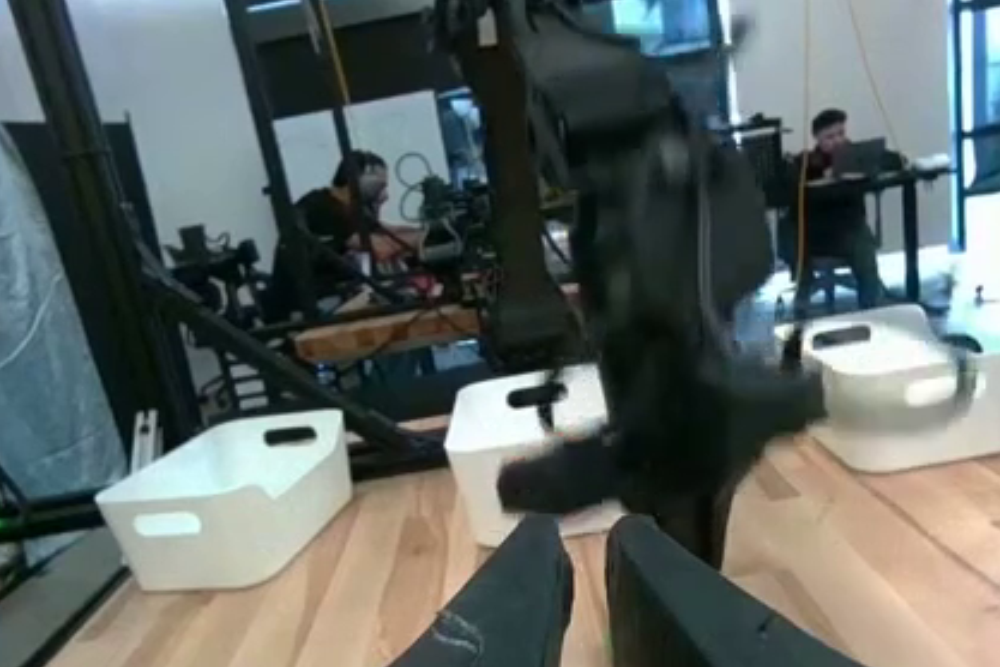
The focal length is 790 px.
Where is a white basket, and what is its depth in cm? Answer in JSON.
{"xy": [219, 512], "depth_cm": 56.9}
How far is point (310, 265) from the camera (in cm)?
215.0
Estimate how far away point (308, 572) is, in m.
0.60
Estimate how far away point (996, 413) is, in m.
0.56
